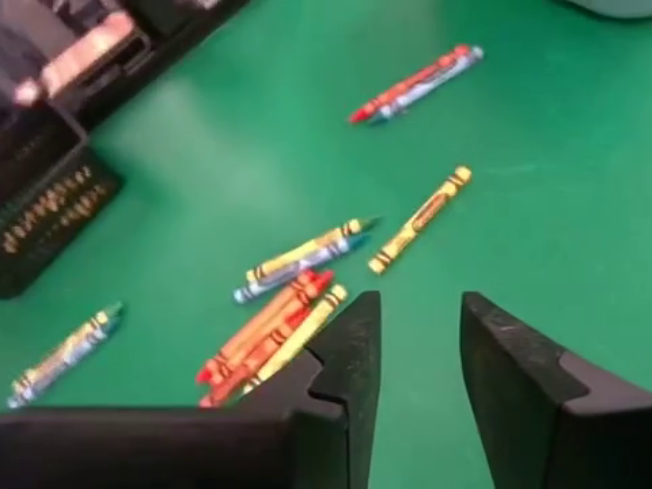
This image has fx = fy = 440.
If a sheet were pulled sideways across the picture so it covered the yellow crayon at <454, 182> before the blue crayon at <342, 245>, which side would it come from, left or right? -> Right
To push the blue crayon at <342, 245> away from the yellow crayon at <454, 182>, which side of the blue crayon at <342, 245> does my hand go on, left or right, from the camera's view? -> Right
